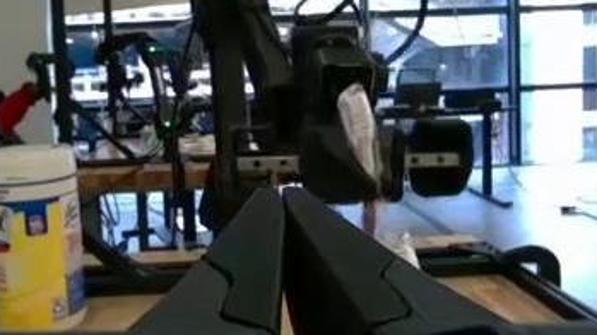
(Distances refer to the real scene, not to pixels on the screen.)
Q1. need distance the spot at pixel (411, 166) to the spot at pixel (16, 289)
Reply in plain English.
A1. roughly 44.9 cm

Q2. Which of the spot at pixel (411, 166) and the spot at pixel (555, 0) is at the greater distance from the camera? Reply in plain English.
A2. I'd go with the spot at pixel (555, 0).

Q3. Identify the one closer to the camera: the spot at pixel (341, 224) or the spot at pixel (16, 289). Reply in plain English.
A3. I'd say the spot at pixel (341, 224).

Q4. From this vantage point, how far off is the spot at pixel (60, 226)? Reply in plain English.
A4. Depth: 60.8 cm.

